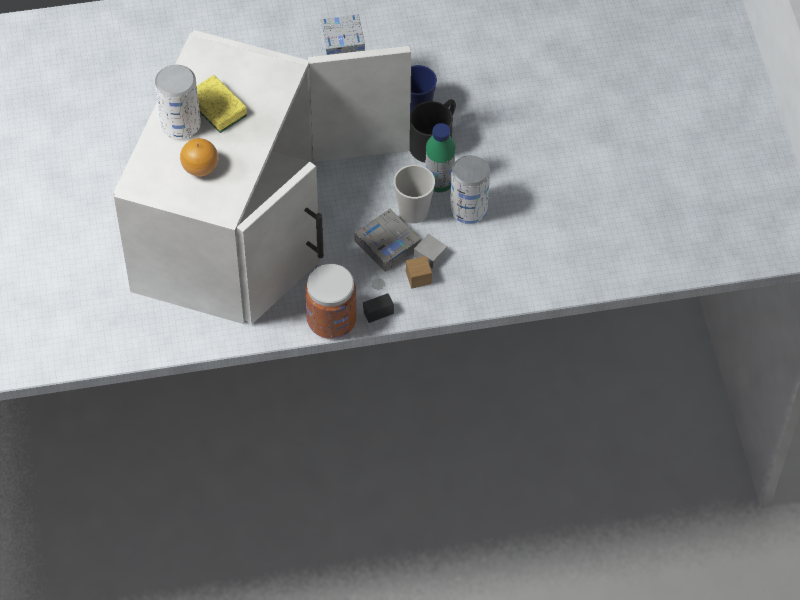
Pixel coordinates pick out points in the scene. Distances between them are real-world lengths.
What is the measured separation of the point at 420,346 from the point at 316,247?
108.8cm

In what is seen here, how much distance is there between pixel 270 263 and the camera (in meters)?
3.77

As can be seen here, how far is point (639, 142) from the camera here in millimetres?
4073

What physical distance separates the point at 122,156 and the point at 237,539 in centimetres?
96.5

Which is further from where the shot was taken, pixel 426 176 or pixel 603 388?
pixel 603 388

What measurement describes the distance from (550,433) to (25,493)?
1104mm

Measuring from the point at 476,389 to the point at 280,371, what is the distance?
0.42 metres

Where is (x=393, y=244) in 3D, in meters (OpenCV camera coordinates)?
(-0.011, -0.096, 3.917)

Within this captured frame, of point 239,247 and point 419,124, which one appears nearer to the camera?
point 239,247

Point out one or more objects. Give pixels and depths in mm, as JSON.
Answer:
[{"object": "block", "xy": [431, 250], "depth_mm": 3915}]

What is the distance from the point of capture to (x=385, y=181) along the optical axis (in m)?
4.02

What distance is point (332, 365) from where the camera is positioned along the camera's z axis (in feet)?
15.94

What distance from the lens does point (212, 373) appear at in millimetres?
4845

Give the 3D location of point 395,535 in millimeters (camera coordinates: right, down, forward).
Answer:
(-9, 484, 4642)

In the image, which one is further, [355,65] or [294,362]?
[294,362]

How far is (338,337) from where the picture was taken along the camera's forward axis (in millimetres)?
3840

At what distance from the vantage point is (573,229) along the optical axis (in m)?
3.97

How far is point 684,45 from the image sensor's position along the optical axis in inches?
165.09
